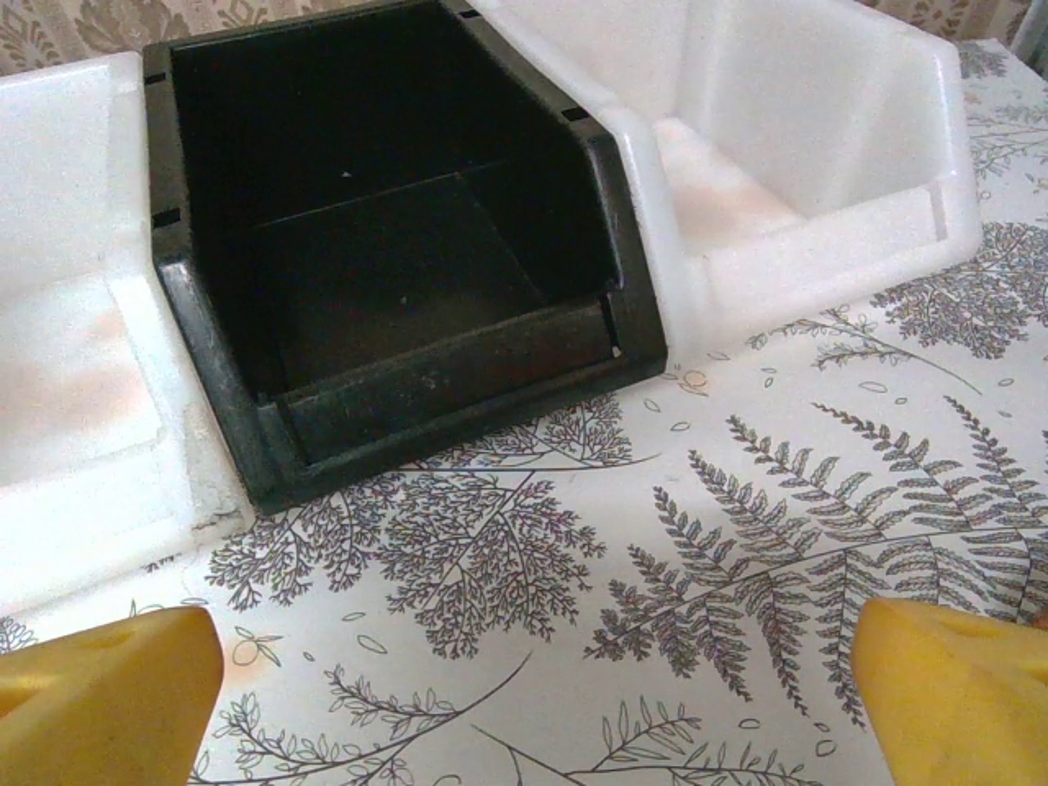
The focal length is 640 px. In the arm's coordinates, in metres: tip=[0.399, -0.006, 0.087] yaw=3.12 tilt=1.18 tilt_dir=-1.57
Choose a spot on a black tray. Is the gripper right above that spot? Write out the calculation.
Black tray: at (398, 254)
Going straight down, the gripper lands at: (551, 758)
Error right in the image ≈ -0.056 m
Error up in the image ≈ 0.186 m
Image right, in the arm's axes = (cos(yaw), sin(yaw)) = (cos(3.12), sin(3.12)) = (-1.000, 0.022)
Image up, in the arm's axes = (-sin(yaw), cos(yaw)) = (-0.022, -1.000)
Move = error right × image right + error up × image up = -0.056 × (-1.000, 0.022) + 0.186 × (-0.022, -1.000) = (0.052, -0.187) m
Target = tip + move = (0.399, -0.006) + (0.052, -0.187) = (0.451, -0.193) m
Length of the move = √(0.052² + (-0.187)²) = 0.194 m
Lined up (within 0.02 m)? 0.194 ≥ 0.02, so no
